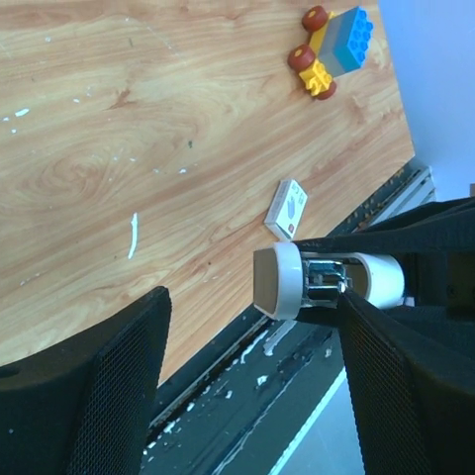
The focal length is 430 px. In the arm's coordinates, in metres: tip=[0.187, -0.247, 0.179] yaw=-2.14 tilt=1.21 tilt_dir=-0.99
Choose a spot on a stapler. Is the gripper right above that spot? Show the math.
Stapler: pixel (281, 282)
Going straight down, the gripper lands at: (50, 297)
Offset right in the picture ≈ 0.001 m
Offset up in the picture ≈ 0.004 m
Picture right, in the arm's axes = (cos(yaw), sin(yaw)) = (cos(-2.14), sin(-2.14)) = (-0.539, -0.842)
Picture up, in the arm's axes = (-sin(yaw), cos(yaw)) = (0.842, -0.539)
Move = offset right × picture right + offset up × picture up = 0.001 × (-0.539, -0.842) + 0.004 × (0.842, -0.539) = (0.003, -0.003) m
Target = tip + move = (0.187, -0.247) + (0.003, -0.003) = (0.190, -0.250) m
Length of the move = √(0.003² + (-0.003)²) = 0.004 m
Lined up (within 0.02 m)? 0.004 < 0.02, so yes
